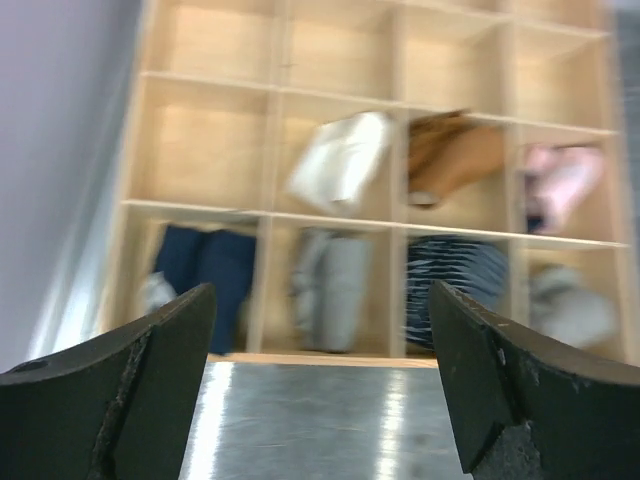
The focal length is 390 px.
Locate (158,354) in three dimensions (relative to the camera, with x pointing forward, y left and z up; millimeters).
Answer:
(98, 42, -28)

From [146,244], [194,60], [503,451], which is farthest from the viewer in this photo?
[194,60]

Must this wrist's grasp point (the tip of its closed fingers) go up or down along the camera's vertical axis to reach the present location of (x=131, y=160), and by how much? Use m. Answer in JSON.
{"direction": "up", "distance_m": 0.080}

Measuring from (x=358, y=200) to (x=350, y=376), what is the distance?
0.508 feet

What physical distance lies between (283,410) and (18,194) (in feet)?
0.85

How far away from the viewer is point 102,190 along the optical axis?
0.35 m

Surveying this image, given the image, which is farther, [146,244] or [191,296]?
[146,244]

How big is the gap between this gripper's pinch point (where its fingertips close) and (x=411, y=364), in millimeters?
188

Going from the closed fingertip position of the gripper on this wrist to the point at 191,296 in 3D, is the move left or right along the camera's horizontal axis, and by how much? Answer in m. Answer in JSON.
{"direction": "left", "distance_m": 0.041}

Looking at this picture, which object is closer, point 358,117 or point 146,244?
point 146,244

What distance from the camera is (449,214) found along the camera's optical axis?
1.257 ft

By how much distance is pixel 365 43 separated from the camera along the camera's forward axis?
40.5 centimetres

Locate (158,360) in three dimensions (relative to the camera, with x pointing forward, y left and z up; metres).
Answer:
(0.098, 0.042, -0.030)

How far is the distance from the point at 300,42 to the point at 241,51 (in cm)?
6.0

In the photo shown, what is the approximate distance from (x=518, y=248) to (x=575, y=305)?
0.221ft

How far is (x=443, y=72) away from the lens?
0.41 m

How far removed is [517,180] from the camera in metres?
0.39

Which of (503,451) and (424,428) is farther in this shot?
(424,428)

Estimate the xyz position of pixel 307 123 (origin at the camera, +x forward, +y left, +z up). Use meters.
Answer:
(0.374, 0.017, 0.113)

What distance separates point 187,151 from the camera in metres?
0.35

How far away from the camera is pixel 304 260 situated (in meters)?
0.33

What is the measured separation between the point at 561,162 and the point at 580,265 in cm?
10.6

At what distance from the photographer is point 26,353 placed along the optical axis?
31.1cm

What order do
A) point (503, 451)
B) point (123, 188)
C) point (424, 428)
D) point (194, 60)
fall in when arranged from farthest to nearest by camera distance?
point (194, 60), point (424, 428), point (123, 188), point (503, 451)

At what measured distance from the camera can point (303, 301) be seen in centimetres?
32.8

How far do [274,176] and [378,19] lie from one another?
199mm

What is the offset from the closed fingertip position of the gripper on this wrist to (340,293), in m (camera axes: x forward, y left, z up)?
(0.175, -0.014, -0.024)
